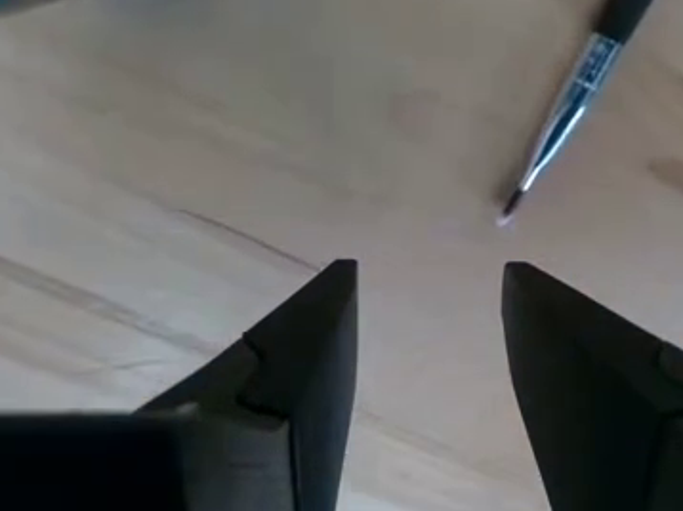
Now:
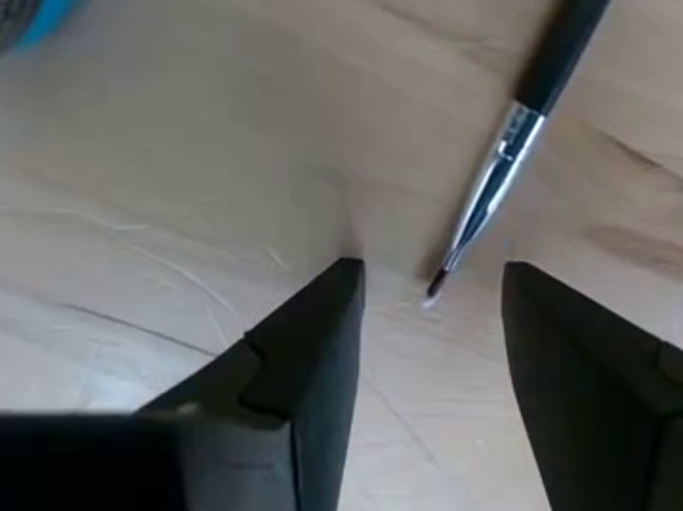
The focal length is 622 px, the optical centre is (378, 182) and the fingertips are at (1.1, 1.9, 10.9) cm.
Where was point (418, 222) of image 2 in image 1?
[496, 147]
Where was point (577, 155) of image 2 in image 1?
[647, 88]
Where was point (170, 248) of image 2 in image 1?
[284, 164]
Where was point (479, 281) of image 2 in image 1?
[552, 203]
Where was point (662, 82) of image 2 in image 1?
out of view
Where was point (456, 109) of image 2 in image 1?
[538, 40]
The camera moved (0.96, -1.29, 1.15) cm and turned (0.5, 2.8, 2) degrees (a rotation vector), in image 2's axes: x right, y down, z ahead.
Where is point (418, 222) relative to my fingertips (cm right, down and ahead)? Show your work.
Match in image 1: (496, 147)
Lens distortion: small
Without the rotation = (496, 147) rotated by (-0.5, -2.8, -2) degrees = (464, 149)
Shift in y = 149 - 222 = -73 px
Pixels from centre = 149 - 182 = -33 px
Depth = (focal length * move down - pixels from centre * move ahead) / shift = (622 * (-1.29) - (-33) * 1.15) / (-73) = (-802.38 - (-37.95)) / (-73) = -764.43 / (-73) = 10.5 cm
Right of the camera = (x - centre x) * depth / focal length = (418 - 378) * 10.5 / 622 = 0.7 cm
Down from the camera = (y - centre y) * depth / focal length = (222 - 182) * 10.5 / 622 = 0.7 cm
Offset = (right, down, depth) - fingertips = (0.7, 0.7, 10.5) - (1.1, 1.9, 10.9) = (-0.4, -1.2, -0.4) cm
If I closed now, would that point be between the fingertips? maybe
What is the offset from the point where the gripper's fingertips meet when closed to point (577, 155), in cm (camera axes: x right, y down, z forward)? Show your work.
Match in image 1: (647, 88)
Lens distortion: small
Without the rotation = (647, 88) rotated by (-0.5, -2.8, -2) degrees = (608, 87)
Shift in y = 87 - 155 = -68 px
Pixels from centre = 87 - 182 = -95 px
Depth = (focal length * move down - pixels from centre * move ahead) / shift = (622 * (-1.29) - (-95) * 1.15) / (-68) = (-802.38 - (-109.25)) / (-68) = -693.13 / (-68) = 10.2 cm
Right of the camera = (x - centre x) * depth / focal length = (577 - 378) * 10.2 / 622 = 3.3 cm
Down from the camera = (y - centre y) * depth / focal length = (155 - 182) * 10.2 / 622 = -0.4 cm
Offset = (right, down, depth) - fingertips = (3.3, -0.4, 10.2) - (1.1, 1.9, 10.9) = (2.2, -2.3, -0.7) cm
If I closed now, would that point be between the fingertips? no
